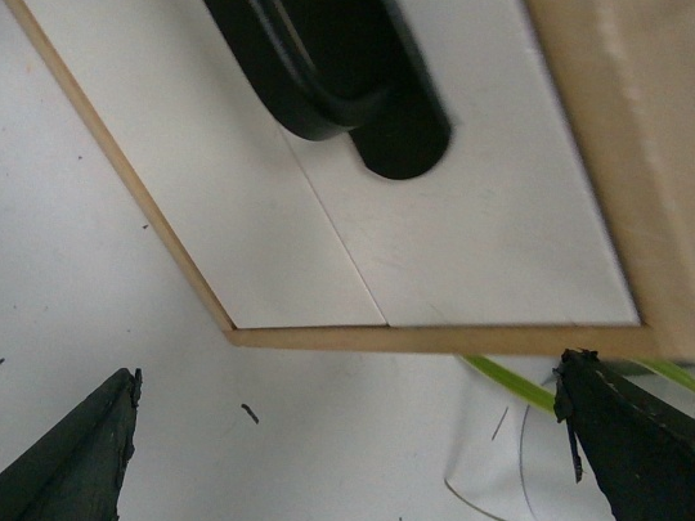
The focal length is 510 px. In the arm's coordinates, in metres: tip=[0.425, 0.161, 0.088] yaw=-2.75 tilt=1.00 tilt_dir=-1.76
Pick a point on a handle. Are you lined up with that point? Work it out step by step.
Handle: pixel (322, 45)
Going straight down, the gripper lands at: (54, 377)
Gap right in the image ≈ -0.005 m, after correcting for the viewing angle (in raw pixels, the point is right of the landing spot)
Gap up in the image ≈ 0.068 m
Image right, in the arm's axes = (cos(yaw), sin(yaw)) = (cos(-2.75), sin(-2.75)) = (-0.924, -0.382)
Image up, in the arm's axes = (-sin(yaw), cos(yaw)) = (0.382, -0.924)
Move = gap right × image right + gap up × image up = -0.005 × (-0.924, -0.382) + 0.068 × (0.382, -0.924) = (0.031, -0.061) m
Goal = tip + move = (0.425, 0.161) + (0.031, -0.061) = (0.456, 0.100) m
Distance to move = √(0.031² + (-0.061)²) = 0.068 m
Lined up (within 0.02 m)? 0.068 ≥ 0.02, so no
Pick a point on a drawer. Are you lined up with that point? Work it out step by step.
Drawer: pixel (489, 225)
Going straight down, the gripper lands at: (54, 377)
Gap right in the image ≈ 0.052 m
Gap up in the image ≈ 0.039 m
Image right, in the arm's axes = (cos(yaw), sin(yaw)) = (cos(-2.75), sin(-2.75)) = (-0.924, -0.382)
Image up, in the arm's axes = (-sin(yaw), cos(yaw)) = (0.382, -0.924)
Move = gap right × image right + gap up × image up = 0.052 × (-0.924, -0.382) + 0.039 × (0.382, -0.924) = (-0.033, -0.056) m
Goal = tip + move = (0.425, 0.161) + (-0.033, -0.056) = (0.392, 0.105) m
Distance to move = √((-0.033)² + (-0.056)²) = 0.065 m
Lined up (within 0.02 m)? 0.065 ≥ 0.02, so no
